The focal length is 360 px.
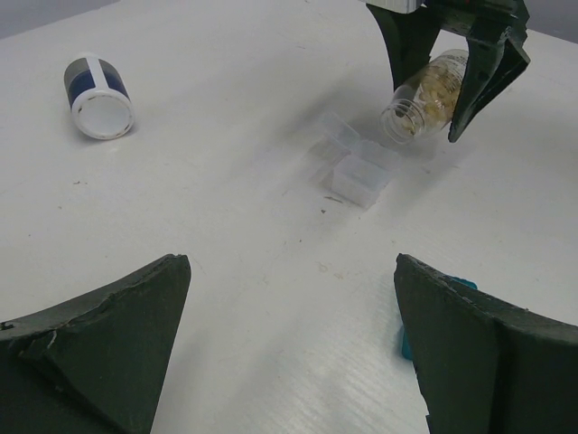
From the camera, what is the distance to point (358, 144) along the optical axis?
346mm

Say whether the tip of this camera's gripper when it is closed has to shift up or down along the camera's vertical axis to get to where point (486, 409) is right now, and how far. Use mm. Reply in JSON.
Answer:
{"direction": "down", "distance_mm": 24}

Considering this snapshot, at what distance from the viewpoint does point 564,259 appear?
272 millimetres

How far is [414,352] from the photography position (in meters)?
0.123

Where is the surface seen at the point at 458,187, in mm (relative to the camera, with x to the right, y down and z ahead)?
(151, -30, 315)

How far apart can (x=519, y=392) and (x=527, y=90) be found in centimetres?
47.0

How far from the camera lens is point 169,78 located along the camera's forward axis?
0.403 meters

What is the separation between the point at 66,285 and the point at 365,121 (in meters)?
0.303

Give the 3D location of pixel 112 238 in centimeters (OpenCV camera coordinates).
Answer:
(-13.3, 1.3, 26.5)

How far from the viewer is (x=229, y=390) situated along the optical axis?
203 millimetres

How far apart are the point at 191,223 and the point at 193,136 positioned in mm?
107

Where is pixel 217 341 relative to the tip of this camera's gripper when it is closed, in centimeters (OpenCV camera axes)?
(-4.5, 5.7, 7.2)

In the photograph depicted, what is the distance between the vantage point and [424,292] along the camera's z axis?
114 mm

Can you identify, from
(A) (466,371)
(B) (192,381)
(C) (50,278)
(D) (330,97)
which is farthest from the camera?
(D) (330,97)

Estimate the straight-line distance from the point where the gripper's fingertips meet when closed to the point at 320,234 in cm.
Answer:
12.9

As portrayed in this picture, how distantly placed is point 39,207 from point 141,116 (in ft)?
0.435

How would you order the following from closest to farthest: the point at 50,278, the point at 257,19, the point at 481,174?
the point at 50,278, the point at 481,174, the point at 257,19

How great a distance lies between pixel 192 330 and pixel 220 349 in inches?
0.88

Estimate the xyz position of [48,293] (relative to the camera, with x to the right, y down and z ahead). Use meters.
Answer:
(-0.162, 0.049, 0.235)

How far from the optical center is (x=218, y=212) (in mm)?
284

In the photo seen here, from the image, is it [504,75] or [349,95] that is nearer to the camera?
[504,75]

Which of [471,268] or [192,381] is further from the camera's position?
[471,268]

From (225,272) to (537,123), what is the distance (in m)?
0.371

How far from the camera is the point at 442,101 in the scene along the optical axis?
27.7cm

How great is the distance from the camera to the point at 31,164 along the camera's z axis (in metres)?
0.308

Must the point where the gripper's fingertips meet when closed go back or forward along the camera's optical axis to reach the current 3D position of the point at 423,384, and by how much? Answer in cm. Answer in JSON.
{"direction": "back", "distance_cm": 3.4}

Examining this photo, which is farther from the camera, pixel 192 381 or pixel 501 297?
pixel 501 297
